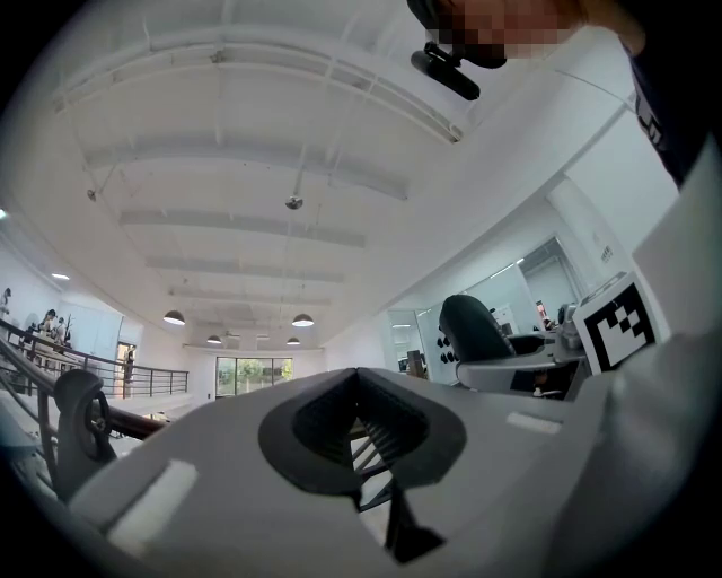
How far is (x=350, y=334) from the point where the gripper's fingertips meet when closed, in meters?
5.111

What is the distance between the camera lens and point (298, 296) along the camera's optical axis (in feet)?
18.314

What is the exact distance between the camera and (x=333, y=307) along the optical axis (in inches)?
226.75

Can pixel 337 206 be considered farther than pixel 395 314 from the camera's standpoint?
No

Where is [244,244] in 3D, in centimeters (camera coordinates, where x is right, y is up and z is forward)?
(-247.6, 91.1, 329.6)

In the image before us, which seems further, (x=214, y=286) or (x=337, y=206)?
(x=214, y=286)

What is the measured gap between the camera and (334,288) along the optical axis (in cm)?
540.2

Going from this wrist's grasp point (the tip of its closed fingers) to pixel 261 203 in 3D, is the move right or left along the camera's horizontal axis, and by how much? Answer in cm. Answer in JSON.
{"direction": "left", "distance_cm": 167.4}

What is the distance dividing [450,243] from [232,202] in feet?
11.313

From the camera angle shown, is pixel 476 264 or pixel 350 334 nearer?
pixel 476 264

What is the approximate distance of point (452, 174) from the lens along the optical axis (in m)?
1.829

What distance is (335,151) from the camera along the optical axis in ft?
6.425

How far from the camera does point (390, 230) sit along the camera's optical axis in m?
3.097

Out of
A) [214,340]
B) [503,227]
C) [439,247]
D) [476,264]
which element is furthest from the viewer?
[214,340]

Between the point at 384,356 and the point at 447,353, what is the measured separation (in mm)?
1845

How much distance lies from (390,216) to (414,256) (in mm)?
1131

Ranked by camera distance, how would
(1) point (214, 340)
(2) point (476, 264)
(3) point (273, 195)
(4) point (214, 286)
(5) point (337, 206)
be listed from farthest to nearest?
1. (1) point (214, 340)
2. (4) point (214, 286)
3. (2) point (476, 264)
4. (5) point (337, 206)
5. (3) point (273, 195)

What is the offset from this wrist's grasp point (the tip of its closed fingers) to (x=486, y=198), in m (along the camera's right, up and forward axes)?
(1.380, 0.992, 1.330)

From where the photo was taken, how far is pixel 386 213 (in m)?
3.196

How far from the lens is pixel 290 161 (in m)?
1.905

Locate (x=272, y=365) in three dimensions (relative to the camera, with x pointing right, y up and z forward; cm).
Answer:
(-314.1, -296.5, 562.3)

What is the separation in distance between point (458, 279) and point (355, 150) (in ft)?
11.545

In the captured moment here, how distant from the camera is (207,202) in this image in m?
2.218

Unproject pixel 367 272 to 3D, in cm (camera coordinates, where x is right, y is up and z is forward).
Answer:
(23.4, 30.0, 384.9)

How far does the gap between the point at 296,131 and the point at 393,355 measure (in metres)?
4.278

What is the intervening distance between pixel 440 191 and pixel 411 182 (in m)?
0.702

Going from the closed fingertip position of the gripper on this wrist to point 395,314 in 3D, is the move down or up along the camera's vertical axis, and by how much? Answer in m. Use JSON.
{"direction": "down", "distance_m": 0.728}
